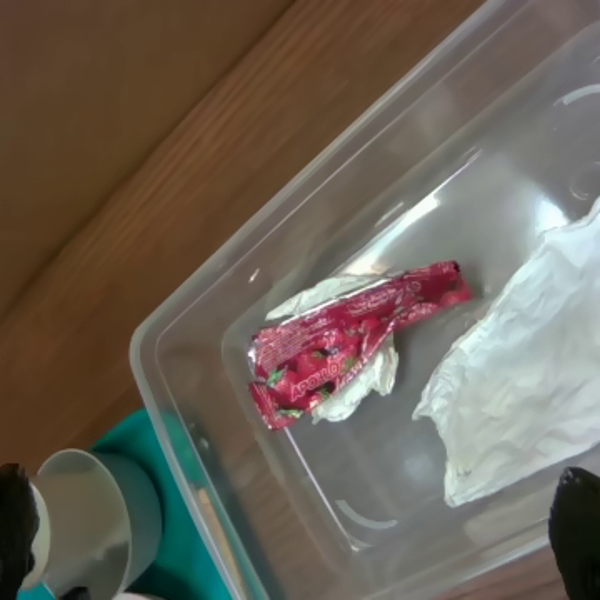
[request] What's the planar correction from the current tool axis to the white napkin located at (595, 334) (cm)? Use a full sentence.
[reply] In the end effector's frame, pointing the fingers straight at the white napkin located at (595, 334) calls for a shift of 15.1 centimetres right and 5.6 centimetres down.
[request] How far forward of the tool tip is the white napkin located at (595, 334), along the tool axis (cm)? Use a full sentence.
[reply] The axial distance from the jaws to the white napkin is 16.5 centimetres.
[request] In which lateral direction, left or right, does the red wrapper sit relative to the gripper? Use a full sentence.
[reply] The red wrapper lies to the gripper's right.
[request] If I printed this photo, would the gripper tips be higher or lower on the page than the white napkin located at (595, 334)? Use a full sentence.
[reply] In the photo, the gripper tips appear lower than the white napkin located at (595, 334).
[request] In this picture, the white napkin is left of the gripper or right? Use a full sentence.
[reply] In this image, the white napkin sits on the gripper's right.
